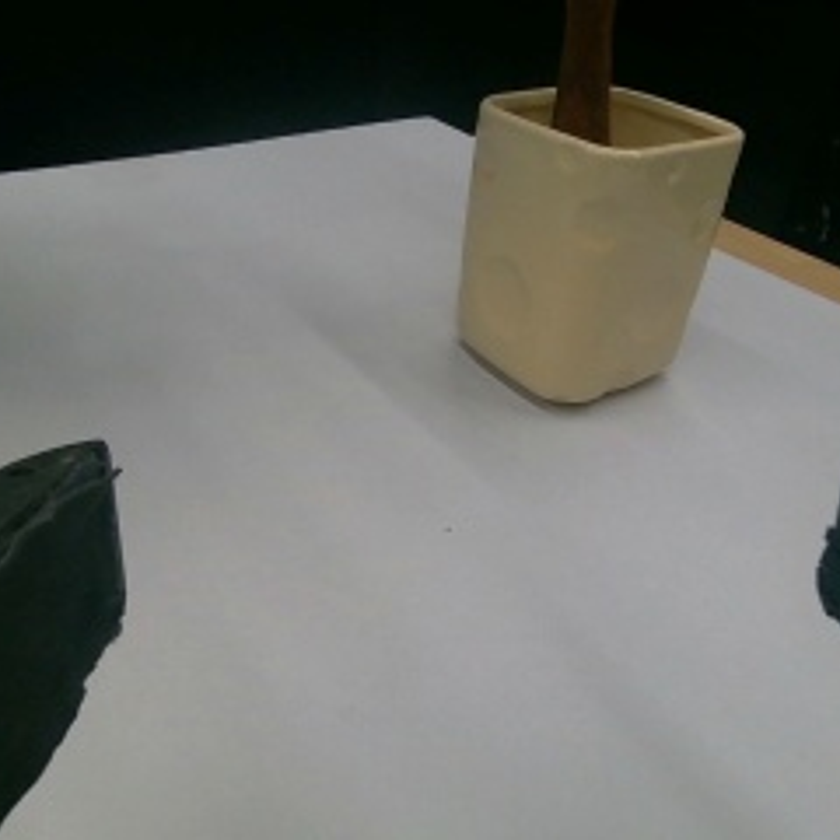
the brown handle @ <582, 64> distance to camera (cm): 29
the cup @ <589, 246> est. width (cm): 9
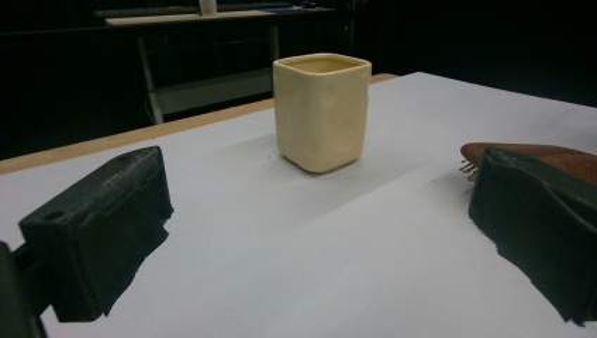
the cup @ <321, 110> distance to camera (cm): 29
